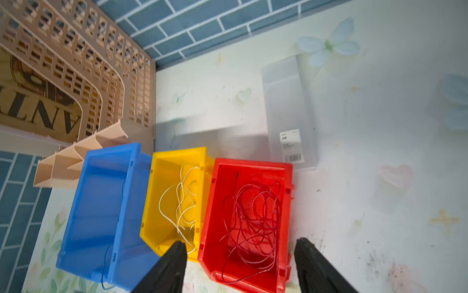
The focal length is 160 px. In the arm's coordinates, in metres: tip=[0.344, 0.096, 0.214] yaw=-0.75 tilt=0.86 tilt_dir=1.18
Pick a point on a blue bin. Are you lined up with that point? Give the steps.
Blue bin: at (106, 213)
Going straight down, the gripper lands at: (282, 223)
Error right in the image ~ -0.371 m
Error up in the image ~ 0.011 m
Image right, in the arm's axes = (cos(yaw), sin(yaw)) = (cos(-0.75), sin(-0.75)) = (0.732, -0.682)
Image up, in the arm's axes = (-sin(yaw), cos(yaw)) = (0.682, 0.732)
Move = error right * image right + error up * image up = -0.371 * (0.732, -0.682) + 0.011 * (0.682, 0.732) = (-0.264, 0.261) m
Target = tip + move = (0.344, 0.096) + (-0.264, 0.261) = (0.080, 0.357) m
Distance to move = sqrt((-0.264)**2 + 0.261**2) = 0.371 m
Lined up (within 0.02 m)? 0.371 >= 0.02, so no
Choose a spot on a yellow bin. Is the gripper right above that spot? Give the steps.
Yellow bin: at (160, 235)
Going straight down, the gripper lands at: (282, 223)
Error right in the image ~ -0.222 m
Error up in the image ~ -0.024 m
Image right, in the arm's axes = (cos(yaw), sin(yaw)) = (cos(-0.75), sin(-0.75)) = (0.732, -0.682)
Image up, in the arm's axes = (-sin(yaw), cos(yaw)) = (0.682, 0.732)
Move = error right * image right + error up * image up = -0.222 * (0.732, -0.682) + (-0.024) * (0.682, 0.732) = (-0.179, 0.134) m
Target = tip + move = (0.344, 0.096) + (-0.179, 0.134) = (0.165, 0.230) m
Distance to move = sqrt((-0.179)**2 + 0.134**2) = 0.224 m
Lined up (within 0.02 m)? 0.224 >= 0.02, so no
